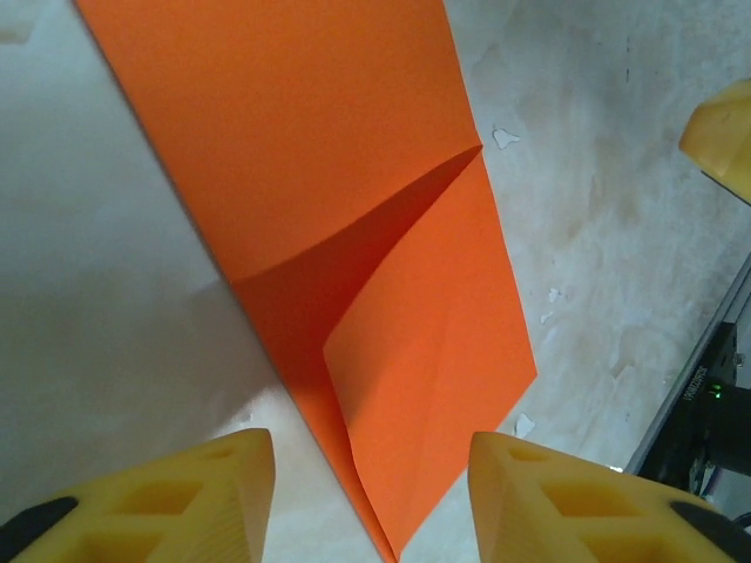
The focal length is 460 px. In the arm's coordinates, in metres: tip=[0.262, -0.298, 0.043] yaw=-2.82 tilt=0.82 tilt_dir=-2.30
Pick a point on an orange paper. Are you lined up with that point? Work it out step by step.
Orange paper: pixel (309, 126)
Where the gripper would land if it went straight down: (293, 416)
Error right in the image ≈ 0.004 m
Error up in the image ≈ 0.070 m
Image right, in the arm's axes = (cos(yaw), sin(yaw)) = (cos(-2.82), sin(-2.82)) = (-0.949, -0.316)
Image up, in the arm's axes = (-sin(yaw), cos(yaw)) = (0.316, -0.949)
Move = error right · image right + error up · image up = 0.004 · (-0.949, -0.316) + 0.070 · (0.316, -0.949) = (0.018, -0.068) m
Target = tip + move = (0.262, -0.298) + (0.018, -0.068) = (0.280, -0.366) m
Distance to move = √(0.018² + (-0.068)²) = 0.070 m
Lined up (within 0.02 m)? 0.070 ≥ 0.02, so no
